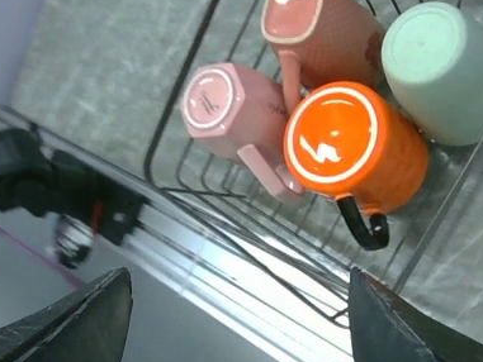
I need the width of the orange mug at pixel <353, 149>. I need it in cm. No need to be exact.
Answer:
approx. 8 cm
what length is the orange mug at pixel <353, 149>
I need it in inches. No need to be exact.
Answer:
approx. 4 in
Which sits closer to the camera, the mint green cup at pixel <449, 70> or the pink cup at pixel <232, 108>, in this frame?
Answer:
the mint green cup
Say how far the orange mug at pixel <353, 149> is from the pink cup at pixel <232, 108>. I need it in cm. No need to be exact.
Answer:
approx. 9 cm
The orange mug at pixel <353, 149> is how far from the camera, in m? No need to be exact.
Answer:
approx. 0.34 m
